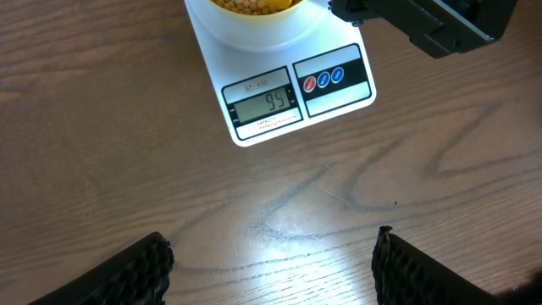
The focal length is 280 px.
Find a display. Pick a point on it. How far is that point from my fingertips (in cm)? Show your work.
Where the fingertips would meet: pixel (270, 250), depth: about 9.5 cm
Display: pixel (269, 102), depth: about 27.1 cm
Ahead = object depth - fingertip depth = 27.1 - 9.5 = 17.6 cm
Right of the fingertips: about -0.2 cm
Down from the fingertips: about -8.3 cm
Straight-line distance = sqrt(ahead^2 + right^2 + down^2) = sqrt(17.6^2 + (-0.2)^2 + (-8.3)^2) = 19.5 cm
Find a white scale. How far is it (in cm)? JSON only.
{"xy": [289, 68], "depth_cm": 26.6}
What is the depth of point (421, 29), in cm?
11.8
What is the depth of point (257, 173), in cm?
29.0
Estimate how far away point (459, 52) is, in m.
0.114
